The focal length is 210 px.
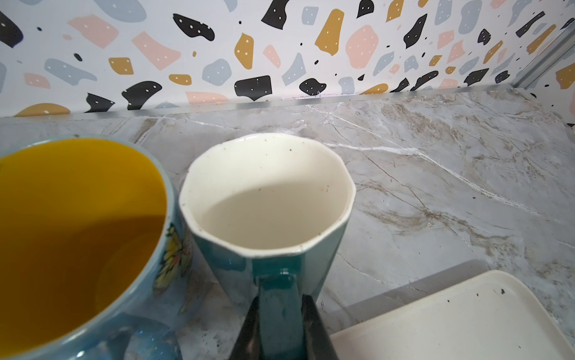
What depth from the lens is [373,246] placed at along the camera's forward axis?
0.732ft

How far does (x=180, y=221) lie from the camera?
0.326 feet

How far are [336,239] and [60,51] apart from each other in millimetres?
323

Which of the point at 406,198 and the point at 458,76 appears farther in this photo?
the point at 458,76

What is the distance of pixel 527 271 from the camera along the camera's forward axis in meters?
0.240

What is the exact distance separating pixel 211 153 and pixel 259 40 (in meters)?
0.224

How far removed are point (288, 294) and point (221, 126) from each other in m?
0.242

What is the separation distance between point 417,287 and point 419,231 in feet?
0.202

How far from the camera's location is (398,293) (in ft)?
0.661

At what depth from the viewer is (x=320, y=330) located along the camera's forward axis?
0.214 ft

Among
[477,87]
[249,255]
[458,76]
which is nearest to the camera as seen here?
[249,255]

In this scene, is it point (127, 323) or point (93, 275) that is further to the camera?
point (93, 275)

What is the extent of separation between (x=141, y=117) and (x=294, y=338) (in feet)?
0.958

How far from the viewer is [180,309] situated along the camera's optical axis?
120mm

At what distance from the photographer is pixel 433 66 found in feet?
1.367

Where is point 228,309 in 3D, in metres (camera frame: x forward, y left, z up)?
(0.171, 0.049, -0.101)

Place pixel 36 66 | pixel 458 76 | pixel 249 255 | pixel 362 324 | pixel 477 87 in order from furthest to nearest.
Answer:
pixel 477 87 > pixel 458 76 > pixel 36 66 > pixel 362 324 > pixel 249 255

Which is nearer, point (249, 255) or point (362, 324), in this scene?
point (249, 255)

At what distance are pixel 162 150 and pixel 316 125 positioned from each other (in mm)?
201

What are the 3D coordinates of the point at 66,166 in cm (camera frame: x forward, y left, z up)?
(10.4, 11.0, 0.6)

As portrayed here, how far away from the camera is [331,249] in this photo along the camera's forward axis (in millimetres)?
91

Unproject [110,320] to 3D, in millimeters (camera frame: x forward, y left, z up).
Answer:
(70, 61, -45)

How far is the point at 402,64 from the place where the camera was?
389mm
